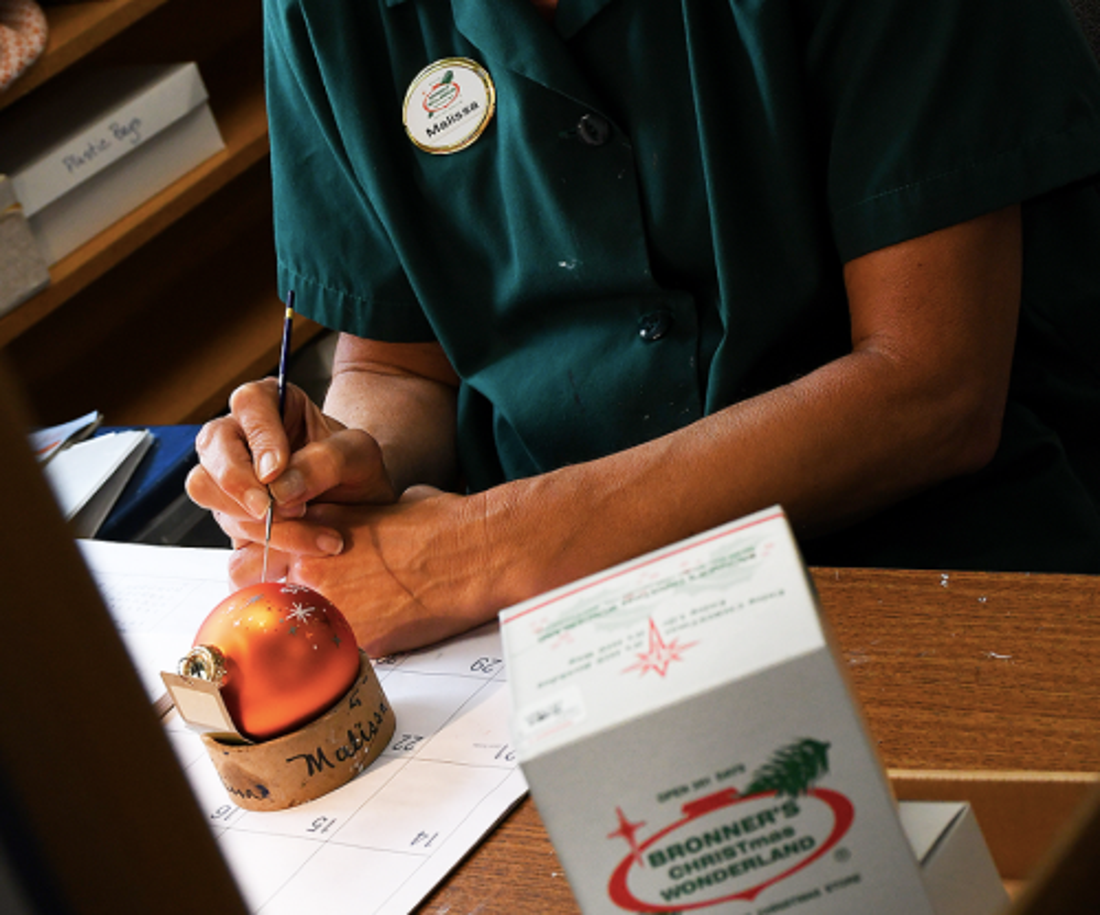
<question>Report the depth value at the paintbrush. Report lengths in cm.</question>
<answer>approx. 102 cm</answer>
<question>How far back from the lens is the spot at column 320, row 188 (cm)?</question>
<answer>approx. 113 cm</answer>
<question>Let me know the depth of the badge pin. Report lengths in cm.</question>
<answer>approx. 106 cm</answer>
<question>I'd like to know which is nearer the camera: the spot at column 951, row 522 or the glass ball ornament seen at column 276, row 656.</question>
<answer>the glass ball ornament seen at column 276, row 656</answer>
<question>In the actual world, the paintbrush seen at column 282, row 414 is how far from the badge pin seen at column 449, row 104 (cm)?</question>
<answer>approx. 21 cm</answer>
